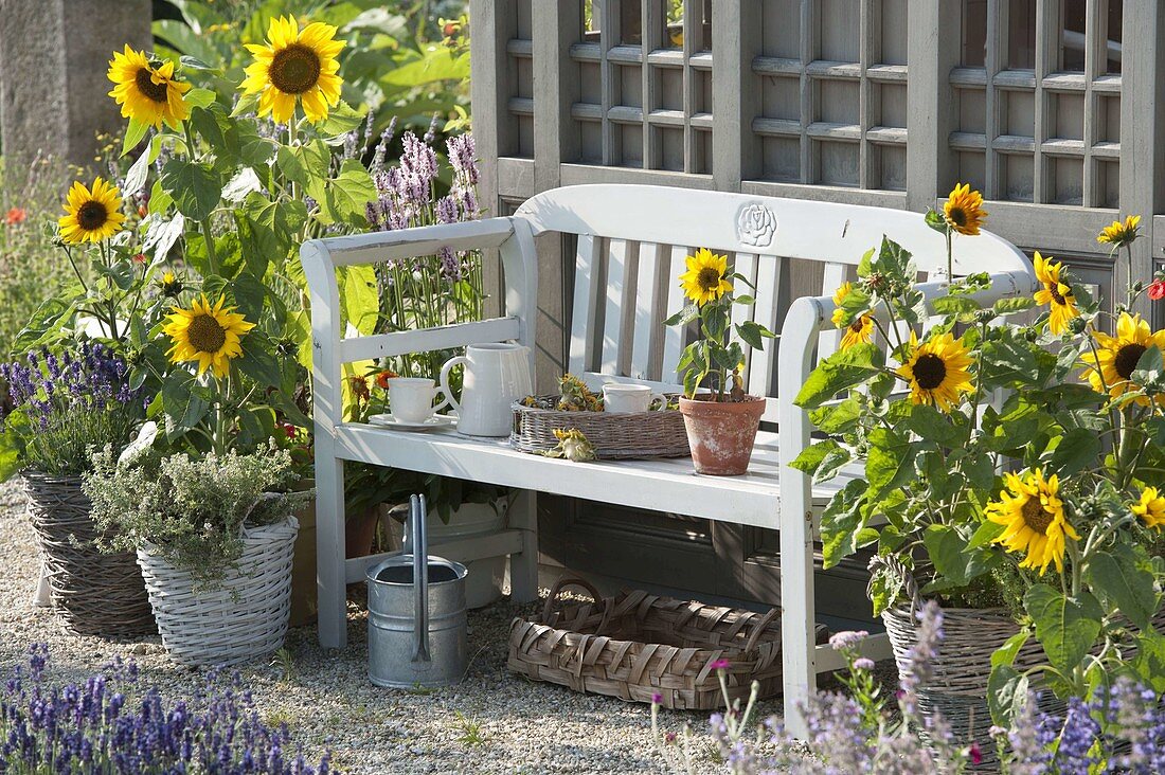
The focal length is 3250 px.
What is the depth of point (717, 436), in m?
6.620
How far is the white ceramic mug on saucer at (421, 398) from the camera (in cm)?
767.9
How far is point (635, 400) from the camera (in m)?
7.076
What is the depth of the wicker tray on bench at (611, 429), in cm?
695.1
